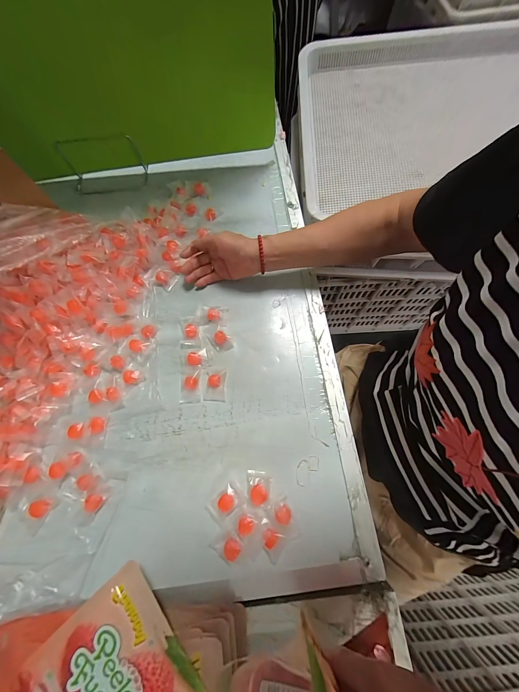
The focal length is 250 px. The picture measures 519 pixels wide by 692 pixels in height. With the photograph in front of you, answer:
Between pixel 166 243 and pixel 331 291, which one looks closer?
pixel 166 243

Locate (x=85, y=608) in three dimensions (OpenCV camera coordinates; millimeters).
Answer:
(-194, 293, 280)

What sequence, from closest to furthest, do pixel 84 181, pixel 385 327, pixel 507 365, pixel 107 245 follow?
pixel 507 365 < pixel 107 245 < pixel 84 181 < pixel 385 327

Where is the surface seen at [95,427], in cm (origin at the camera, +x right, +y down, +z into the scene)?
(-24.5, 12.1, 37.5)

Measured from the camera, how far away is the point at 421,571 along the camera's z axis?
38.9 centimetres

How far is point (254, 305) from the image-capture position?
432 mm

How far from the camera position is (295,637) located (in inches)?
11.73

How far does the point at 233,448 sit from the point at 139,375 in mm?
184

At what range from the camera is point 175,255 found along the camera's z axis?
44.8 centimetres

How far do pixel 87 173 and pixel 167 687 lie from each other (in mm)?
840

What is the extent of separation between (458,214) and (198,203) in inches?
17.83

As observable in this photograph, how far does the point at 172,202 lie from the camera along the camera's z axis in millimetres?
501

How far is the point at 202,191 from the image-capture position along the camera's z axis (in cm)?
53.2

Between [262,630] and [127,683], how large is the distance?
0.474ft

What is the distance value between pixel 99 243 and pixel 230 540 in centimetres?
50.2

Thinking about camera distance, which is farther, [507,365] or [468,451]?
[468,451]

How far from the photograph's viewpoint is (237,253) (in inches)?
15.16

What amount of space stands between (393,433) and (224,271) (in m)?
0.362

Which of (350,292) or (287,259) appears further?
(350,292)

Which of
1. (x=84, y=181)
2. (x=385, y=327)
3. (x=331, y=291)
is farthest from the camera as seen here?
(x=385, y=327)

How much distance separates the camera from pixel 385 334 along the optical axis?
115.5 cm

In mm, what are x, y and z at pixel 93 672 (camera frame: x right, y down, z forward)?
(-171, 337, 259)

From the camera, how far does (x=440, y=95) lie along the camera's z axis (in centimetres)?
72.1
